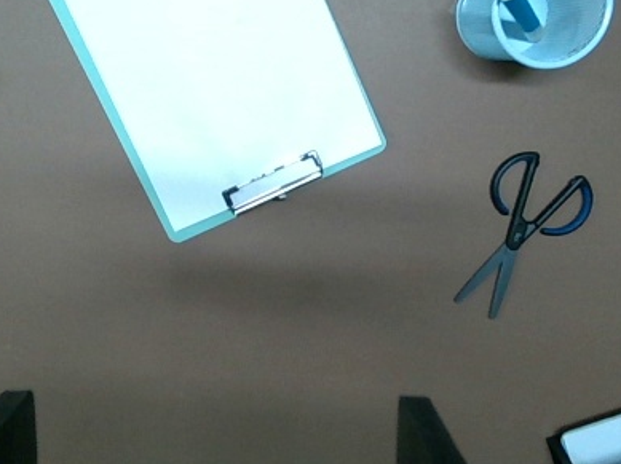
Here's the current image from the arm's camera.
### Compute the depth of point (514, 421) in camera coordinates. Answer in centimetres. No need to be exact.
About 65 centimetres

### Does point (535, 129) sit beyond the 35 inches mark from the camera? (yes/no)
No

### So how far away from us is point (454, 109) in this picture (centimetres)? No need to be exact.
About 57 centimetres

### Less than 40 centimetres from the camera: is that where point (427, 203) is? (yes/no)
No

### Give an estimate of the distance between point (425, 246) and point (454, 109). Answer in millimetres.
About 131 millimetres

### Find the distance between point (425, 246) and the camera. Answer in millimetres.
About 599 millimetres

